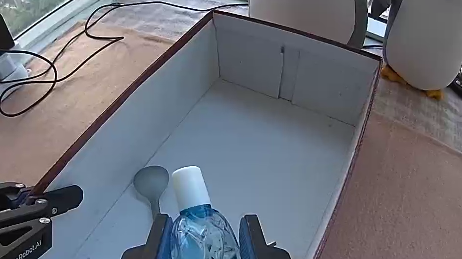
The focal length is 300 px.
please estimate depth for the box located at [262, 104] 35.4 cm
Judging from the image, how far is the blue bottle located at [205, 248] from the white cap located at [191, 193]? 2.3 cm
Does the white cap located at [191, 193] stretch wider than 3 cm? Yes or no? no
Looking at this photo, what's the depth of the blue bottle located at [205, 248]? 11.4 cm
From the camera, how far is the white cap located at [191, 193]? 12.4 cm
